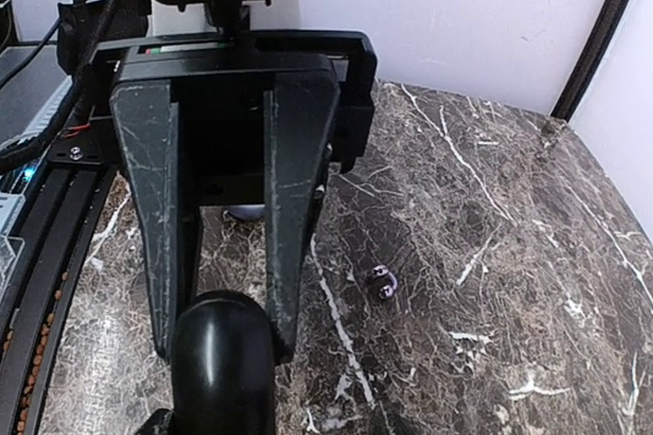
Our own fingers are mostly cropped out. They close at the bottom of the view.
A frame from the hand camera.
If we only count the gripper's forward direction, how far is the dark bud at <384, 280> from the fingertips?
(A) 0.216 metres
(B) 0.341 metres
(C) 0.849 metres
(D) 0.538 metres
(A)
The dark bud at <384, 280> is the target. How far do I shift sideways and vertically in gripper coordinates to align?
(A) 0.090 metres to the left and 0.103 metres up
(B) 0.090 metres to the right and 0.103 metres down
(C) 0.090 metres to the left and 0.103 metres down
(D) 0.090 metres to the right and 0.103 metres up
(B)
